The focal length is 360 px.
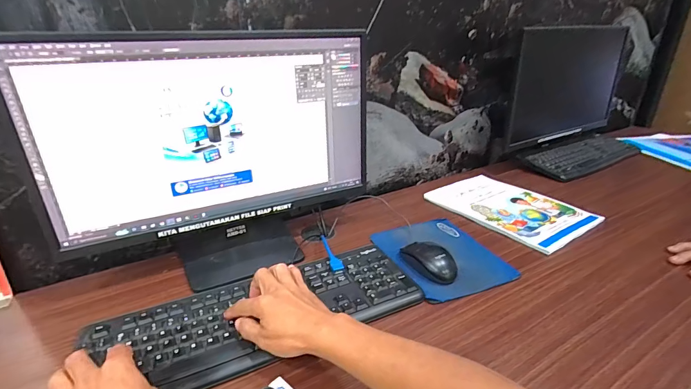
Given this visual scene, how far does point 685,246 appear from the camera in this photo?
0.627m

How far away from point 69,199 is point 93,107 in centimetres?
12.8

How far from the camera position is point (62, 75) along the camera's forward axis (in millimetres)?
441

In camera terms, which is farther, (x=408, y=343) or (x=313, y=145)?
(x=313, y=145)

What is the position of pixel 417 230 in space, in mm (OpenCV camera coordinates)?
(139, 70, 695)

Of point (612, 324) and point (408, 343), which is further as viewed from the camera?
point (612, 324)

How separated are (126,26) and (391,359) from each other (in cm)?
58.5

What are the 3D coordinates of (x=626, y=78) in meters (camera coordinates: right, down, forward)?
(1.148, -0.474, 1.465)

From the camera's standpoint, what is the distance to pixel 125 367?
1.083 ft

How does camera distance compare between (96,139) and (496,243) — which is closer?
(96,139)

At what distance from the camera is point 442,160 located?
0.990 m

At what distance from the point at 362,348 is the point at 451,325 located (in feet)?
0.627

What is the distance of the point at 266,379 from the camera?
0.408 meters

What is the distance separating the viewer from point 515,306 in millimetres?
511

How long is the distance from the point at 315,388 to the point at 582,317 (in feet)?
1.228

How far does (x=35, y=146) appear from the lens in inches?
17.68

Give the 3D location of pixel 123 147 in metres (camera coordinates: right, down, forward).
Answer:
(-0.306, -0.065, 0.496)

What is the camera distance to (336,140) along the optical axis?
2.117 ft

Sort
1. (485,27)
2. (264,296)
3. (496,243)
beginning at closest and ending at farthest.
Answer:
(264,296) < (496,243) < (485,27)

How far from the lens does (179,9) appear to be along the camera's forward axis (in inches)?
22.26

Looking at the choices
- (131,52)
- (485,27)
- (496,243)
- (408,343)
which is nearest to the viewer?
(408,343)

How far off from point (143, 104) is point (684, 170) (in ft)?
4.714

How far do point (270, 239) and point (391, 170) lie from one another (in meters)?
0.383
